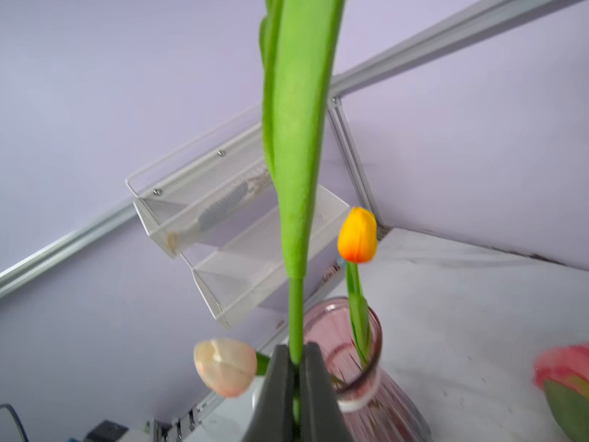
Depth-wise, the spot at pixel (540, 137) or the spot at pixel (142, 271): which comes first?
The spot at pixel (540, 137).
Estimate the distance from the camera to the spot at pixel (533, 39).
~297 millimetres.
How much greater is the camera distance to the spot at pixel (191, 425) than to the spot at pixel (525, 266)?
~84 millimetres.
